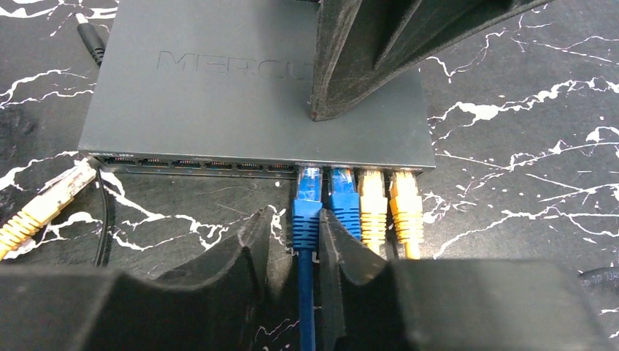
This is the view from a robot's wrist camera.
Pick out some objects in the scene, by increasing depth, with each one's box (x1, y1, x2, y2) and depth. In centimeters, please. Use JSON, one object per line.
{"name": "yellow ethernet cable", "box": [0, 159, 96, 260], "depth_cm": 13.2}
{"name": "black power cable", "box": [93, 167, 109, 267], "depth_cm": 13.8}
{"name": "black network switch", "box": [79, 0, 434, 178], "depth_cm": 14.7}
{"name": "yellow ethernet cable", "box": [358, 170, 388, 255], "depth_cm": 14.8}
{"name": "yellow ethernet cable", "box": [390, 171, 423, 260], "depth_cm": 15.1}
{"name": "black power cable", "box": [75, 13, 105, 67], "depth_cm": 17.5}

